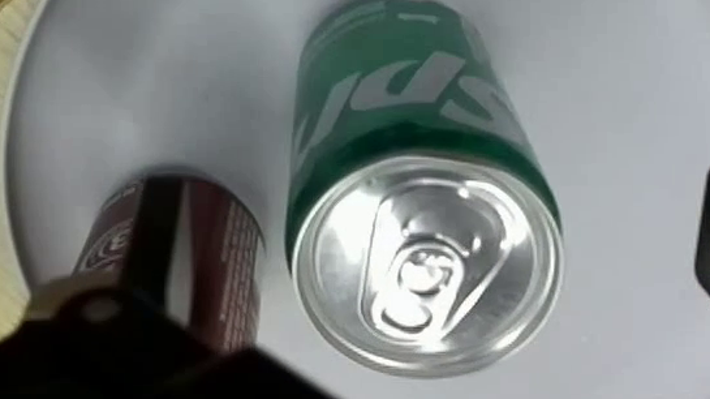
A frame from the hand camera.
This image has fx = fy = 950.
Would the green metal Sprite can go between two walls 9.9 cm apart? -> yes
